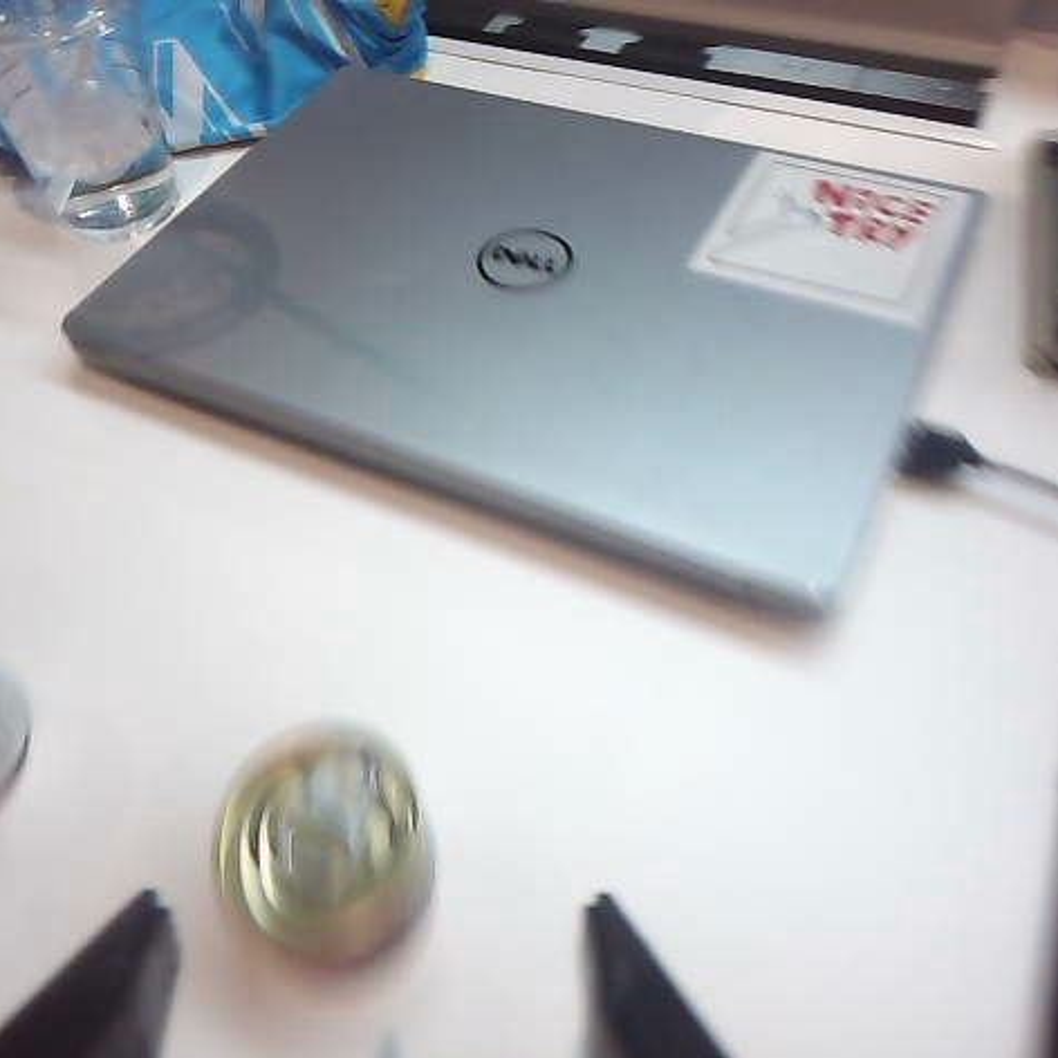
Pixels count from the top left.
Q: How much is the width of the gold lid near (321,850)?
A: The breadth of the gold lid near (321,850) is about 5.7 cm.
